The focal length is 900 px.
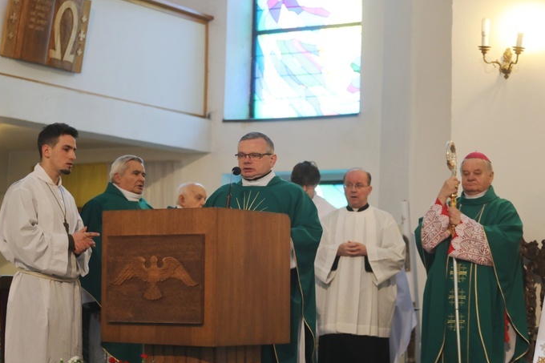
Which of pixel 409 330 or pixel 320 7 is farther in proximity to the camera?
pixel 320 7

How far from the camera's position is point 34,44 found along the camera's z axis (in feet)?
30.9

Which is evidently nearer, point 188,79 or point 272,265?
point 272,265

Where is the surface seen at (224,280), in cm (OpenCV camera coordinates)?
(-23, 47, 422)

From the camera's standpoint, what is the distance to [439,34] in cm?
1009

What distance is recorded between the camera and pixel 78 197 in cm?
1231

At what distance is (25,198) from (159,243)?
4.41ft

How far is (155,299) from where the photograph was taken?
427cm

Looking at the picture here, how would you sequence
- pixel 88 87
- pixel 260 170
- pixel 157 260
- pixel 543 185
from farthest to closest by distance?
pixel 88 87 → pixel 543 185 → pixel 260 170 → pixel 157 260

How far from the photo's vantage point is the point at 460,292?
21.1ft

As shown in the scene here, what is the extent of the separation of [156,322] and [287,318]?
82 centimetres

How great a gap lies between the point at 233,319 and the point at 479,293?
2636mm

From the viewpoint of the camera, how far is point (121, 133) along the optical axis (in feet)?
34.3

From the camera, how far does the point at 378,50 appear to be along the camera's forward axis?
10.7 metres

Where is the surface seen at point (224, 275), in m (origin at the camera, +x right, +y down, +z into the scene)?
(-0.23, 0.44, 4.23)

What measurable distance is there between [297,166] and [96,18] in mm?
3684

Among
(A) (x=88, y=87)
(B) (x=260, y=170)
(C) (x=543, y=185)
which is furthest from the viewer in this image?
(A) (x=88, y=87)

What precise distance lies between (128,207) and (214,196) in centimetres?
117

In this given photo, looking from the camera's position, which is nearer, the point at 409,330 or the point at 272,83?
the point at 409,330

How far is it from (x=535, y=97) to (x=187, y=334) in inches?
169

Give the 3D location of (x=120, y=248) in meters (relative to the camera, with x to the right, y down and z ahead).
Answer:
(-0.75, 0.33, 4.40)

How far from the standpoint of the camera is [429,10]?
33.3 ft

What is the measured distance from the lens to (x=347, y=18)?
11.4m
